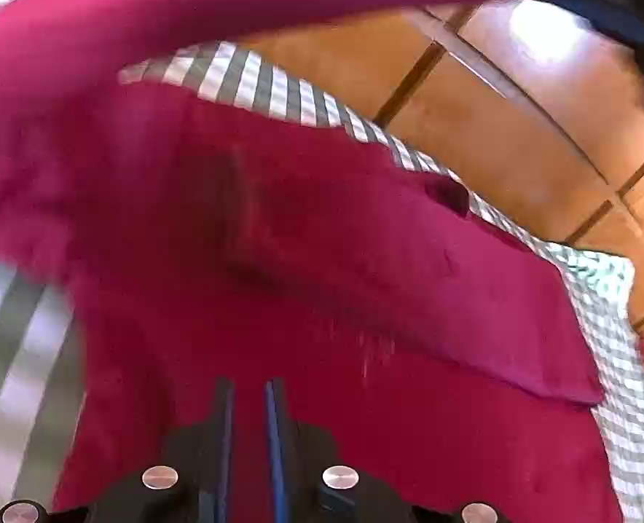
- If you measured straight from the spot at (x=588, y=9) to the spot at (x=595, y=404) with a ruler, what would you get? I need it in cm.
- about 32.0 cm
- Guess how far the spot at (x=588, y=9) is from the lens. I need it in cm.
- about 13.6 cm
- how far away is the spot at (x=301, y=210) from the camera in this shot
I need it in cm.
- about 24.9 cm
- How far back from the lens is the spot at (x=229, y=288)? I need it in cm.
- about 20.0 cm
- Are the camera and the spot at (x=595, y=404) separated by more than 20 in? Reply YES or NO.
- NO
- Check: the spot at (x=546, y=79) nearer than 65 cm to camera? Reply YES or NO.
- YES
